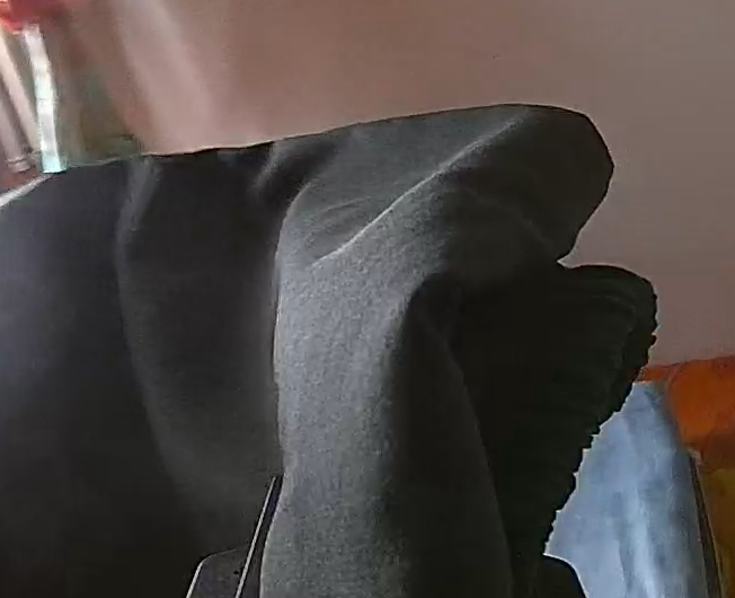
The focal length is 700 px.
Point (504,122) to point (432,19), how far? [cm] About 24.3 cm apart.
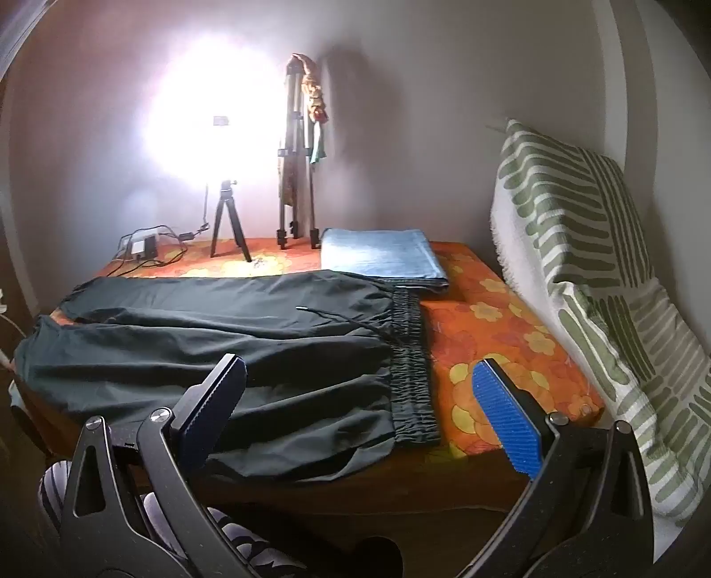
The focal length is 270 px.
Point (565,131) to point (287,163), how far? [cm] About 90.6 cm apart.
